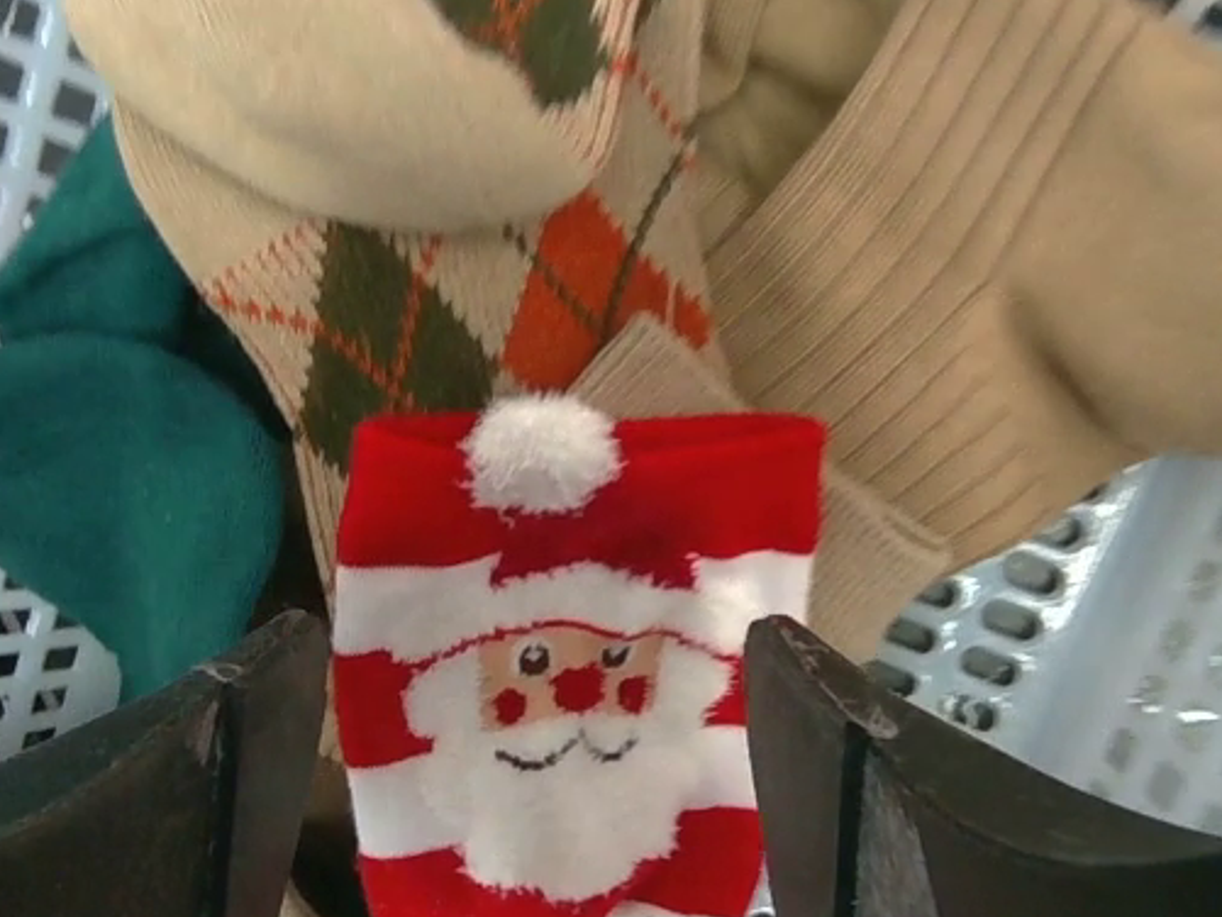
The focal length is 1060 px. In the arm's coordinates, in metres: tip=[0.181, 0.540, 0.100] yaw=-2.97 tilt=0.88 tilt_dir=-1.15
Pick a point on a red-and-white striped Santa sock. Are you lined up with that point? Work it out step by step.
Red-and-white striped Santa sock: pixel (574, 720)
Spot straight below the gripper: (541, 630)
Gap right in the image ≈ 0.004 m
Gap up in the image ≈ -0.015 m
Image right, in the arm's axes = (cos(yaw), sin(yaw)) = (cos(-2.97), sin(-2.97)) = (-0.985, -0.171)
Image up, in the arm's axes = (-sin(yaw), cos(yaw)) = (0.171, -0.985)
Move = gap right × image right + gap up × image up = 0.004 × (-0.985, -0.171) + (-0.015) × (0.171, -0.985) = (-0.007, 0.014) m
Target = tip + move = (0.181, 0.540) + (-0.007, 0.014) = (0.174, 0.554) m
Distance to move = √((-0.007)² + 0.014²) = 0.016 m
Lined up (within 0.02 m)? 0.016 < 0.02, so yes
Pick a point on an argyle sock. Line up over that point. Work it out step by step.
Argyle sock: pixel (489, 284)
Spot straight below the gripper: (541, 630)
Gap right in the image ≈ -0.013 m
Gap up in the image ≈ 0.053 m
Image right, in the arm's axes = (cos(yaw), sin(yaw)) = (cos(-2.97), sin(-2.97)) = (-0.985, -0.171)
Image up, in the arm's axes = (-sin(yaw), cos(yaw)) = (0.171, -0.985)
Move = gap right × image right + gap up × image up = -0.013 × (-0.985, -0.171) + 0.053 × (0.171, -0.985) = (0.022, -0.050) m
Target = tip + move = (0.181, 0.540) + (0.022, -0.050) = (0.203, 0.490) m
Distance to move = √(0.022² + (-0.050)²) = 0.055 m
Lined up before moving (within 0.02 m)? 0.055 ≥ 0.02, so no
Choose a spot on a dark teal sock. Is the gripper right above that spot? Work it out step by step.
Dark teal sock: pixel (101, 449)
Spot straight below the gripper: (541, 630)
Gap right in the image ≈ -0.082 m
Gap up in the image ≈ 0.027 m
Image right, in the arm's axes = (cos(yaw), sin(yaw)) = (cos(-2.97), sin(-2.97)) = (-0.985, -0.171)
Image up, in the arm's axes = (-sin(yaw), cos(yaw)) = (0.171, -0.985)
Move = gap right × image right + gap up × image up = -0.082 × (-0.985, -0.171) + 0.027 × (0.171, -0.985) = (0.085, -0.013) m
Target = tip + move = (0.181, 0.540) + (0.085, -0.013) = (0.266, 0.527) m
Distance to move = √(0.085² + (-0.013)²) = 0.086 m
Lined up (within 0.02 m)? 0.086 ≥ 0.02, so no
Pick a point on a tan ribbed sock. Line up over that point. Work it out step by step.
Tan ribbed sock: pixel (1037, 284)
Spot straight below the gripper: (541, 630)
Gap right in the image ≈ 0.072 m
Gap up in the image ≈ 0.051 m
Image right, in the arm's axes = (cos(yaw), sin(yaw)) = (cos(-2.97), sin(-2.97)) = (-0.985, -0.171)
Image up, in the arm's axes = (-sin(yaw), cos(yaw)) = (0.171, -0.985)
Move = gap right × image right + gap up × image up = 0.072 × (-0.985, -0.171) + 0.051 × (0.171, -0.985) = (-0.062, -0.063) m
Target = tip + move = (0.181, 0.540) + (-0.062, -0.063) = (0.119, 0.477) m
Distance to move = √((-0.062)² + (-0.063)²) = 0.088 m
Lined up before moving (within 0.02 m)? 0.088 ≥ 0.02, so no
